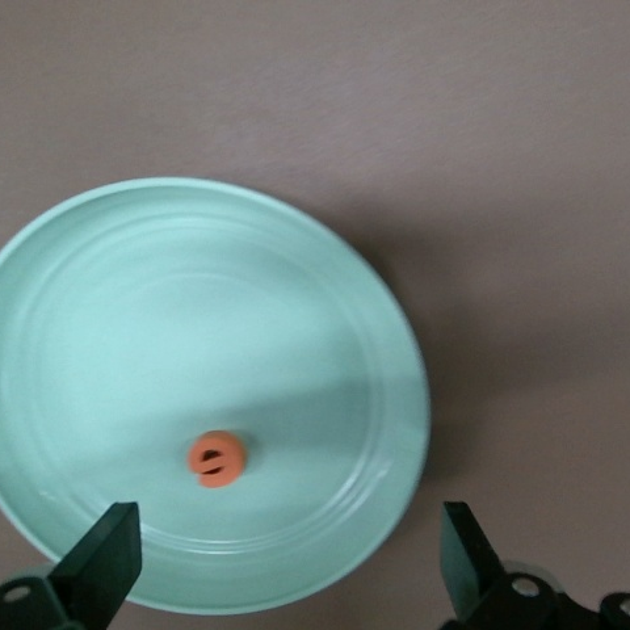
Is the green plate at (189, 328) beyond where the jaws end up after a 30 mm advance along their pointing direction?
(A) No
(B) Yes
B
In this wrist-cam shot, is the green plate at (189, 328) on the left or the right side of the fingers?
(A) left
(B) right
A
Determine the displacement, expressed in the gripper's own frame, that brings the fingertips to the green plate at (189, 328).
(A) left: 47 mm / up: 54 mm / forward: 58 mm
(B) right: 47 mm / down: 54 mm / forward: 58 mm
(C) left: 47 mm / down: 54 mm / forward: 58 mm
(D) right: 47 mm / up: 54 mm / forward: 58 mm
A
